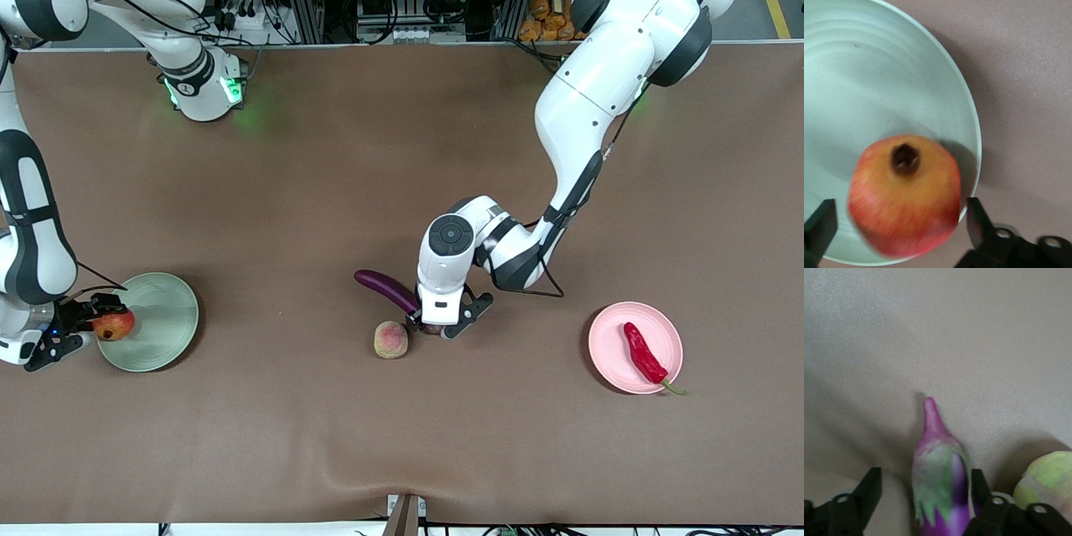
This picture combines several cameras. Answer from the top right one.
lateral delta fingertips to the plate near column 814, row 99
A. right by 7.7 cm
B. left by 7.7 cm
B
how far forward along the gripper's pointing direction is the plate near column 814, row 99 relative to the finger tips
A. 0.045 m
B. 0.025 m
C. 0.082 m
A
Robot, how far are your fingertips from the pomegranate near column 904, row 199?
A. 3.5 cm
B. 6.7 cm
A
